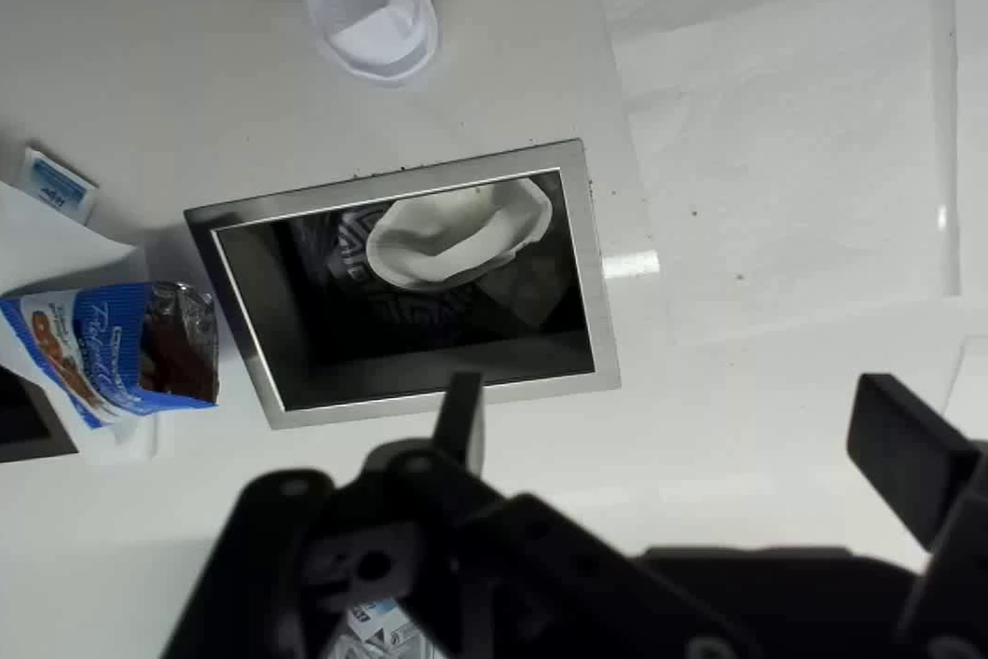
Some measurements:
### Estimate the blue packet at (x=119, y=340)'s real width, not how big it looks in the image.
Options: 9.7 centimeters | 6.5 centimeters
9.7 centimeters

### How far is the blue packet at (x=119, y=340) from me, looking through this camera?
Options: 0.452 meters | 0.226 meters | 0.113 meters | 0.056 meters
0.452 meters

